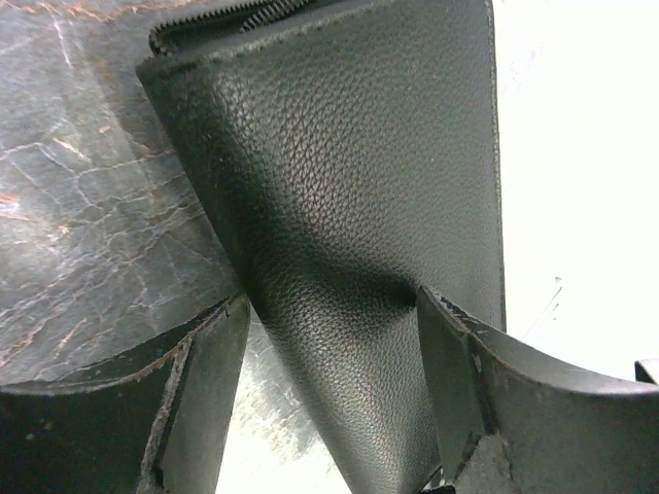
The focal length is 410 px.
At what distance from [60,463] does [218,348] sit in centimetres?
5.9

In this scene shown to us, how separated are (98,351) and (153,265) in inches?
1.15

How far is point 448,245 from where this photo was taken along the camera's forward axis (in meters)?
0.164

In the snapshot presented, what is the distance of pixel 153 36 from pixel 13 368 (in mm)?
93

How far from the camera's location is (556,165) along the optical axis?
445mm

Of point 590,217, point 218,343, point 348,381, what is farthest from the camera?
point 590,217

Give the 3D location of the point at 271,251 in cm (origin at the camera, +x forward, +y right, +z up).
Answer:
(11.5, -1.8, -0.1)

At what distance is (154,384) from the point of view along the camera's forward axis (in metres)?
0.074

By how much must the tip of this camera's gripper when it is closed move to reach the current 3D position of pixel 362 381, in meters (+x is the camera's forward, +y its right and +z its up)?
(0.002, 0.012, -0.031)

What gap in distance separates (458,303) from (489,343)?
0.291ft

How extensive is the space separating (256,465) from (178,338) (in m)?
0.116

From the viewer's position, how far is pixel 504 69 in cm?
27.9

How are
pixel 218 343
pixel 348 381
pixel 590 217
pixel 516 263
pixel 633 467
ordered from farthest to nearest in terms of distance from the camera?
pixel 590 217 → pixel 516 263 → pixel 348 381 → pixel 218 343 → pixel 633 467

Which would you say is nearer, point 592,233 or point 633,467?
point 633,467

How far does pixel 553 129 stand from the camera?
1.317 feet

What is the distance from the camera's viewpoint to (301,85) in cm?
10.5

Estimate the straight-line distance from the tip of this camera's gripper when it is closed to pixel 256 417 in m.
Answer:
0.069

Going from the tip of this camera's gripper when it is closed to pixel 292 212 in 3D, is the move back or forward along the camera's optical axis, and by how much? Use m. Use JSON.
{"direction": "back", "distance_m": 0.037}

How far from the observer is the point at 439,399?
116 mm

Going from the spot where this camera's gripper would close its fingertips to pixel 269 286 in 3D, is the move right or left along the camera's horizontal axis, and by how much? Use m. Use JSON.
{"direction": "left", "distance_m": 0.018}

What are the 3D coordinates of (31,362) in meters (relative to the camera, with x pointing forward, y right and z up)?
(0.104, -0.079, -0.030)

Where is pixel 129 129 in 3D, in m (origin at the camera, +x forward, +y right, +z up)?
(0.108, -0.056, 0.032)

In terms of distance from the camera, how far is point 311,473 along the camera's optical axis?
0.220 metres

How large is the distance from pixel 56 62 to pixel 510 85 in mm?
289

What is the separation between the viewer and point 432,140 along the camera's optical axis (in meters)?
0.143

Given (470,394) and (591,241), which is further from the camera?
(591,241)

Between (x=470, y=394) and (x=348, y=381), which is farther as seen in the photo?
(x=348, y=381)
